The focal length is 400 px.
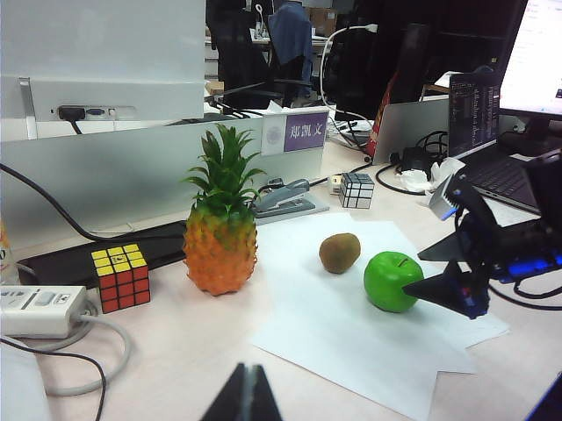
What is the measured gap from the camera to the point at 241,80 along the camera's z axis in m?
2.215

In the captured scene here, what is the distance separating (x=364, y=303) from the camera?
56.2 centimetres

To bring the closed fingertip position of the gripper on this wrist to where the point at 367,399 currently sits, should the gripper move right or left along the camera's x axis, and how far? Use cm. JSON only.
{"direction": "right", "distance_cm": 9.2}

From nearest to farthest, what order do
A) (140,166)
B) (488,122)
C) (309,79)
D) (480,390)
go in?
(480,390) < (140,166) < (488,122) < (309,79)

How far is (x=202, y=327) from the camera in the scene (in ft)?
1.612

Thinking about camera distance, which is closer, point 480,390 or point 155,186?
point 480,390

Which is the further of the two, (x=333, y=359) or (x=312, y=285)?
(x=312, y=285)

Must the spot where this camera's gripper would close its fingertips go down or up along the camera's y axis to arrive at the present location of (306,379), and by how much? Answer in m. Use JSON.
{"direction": "down", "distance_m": 0.146}

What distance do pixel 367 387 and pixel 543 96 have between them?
1.232 meters

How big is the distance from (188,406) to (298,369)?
0.122m

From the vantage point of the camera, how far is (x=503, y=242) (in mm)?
421

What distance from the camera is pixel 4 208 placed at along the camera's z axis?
56.7 centimetres

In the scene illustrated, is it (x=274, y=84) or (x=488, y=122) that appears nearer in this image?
(x=488, y=122)

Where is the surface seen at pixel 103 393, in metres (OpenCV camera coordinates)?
(-0.182, 0.179, 0.394)

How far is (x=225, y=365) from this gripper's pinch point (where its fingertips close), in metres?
0.379

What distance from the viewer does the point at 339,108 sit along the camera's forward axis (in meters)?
1.219

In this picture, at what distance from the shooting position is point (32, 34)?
647 mm

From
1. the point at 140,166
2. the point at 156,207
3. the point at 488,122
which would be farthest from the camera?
the point at 488,122

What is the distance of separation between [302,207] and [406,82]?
60.5 centimetres

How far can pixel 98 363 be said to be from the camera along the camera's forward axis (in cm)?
43.0

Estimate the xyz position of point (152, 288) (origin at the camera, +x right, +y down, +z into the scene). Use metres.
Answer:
(-0.187, 0.105, 0.549)

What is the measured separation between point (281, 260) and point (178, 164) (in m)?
0.260

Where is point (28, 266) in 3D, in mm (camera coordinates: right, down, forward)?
(-364, 77, 561)

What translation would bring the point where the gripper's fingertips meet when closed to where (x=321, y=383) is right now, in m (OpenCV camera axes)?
(0.045, 0.149, 0.340)

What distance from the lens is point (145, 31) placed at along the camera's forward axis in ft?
2.361

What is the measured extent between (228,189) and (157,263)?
19.1 cm

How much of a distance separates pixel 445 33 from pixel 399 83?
0.984 feet
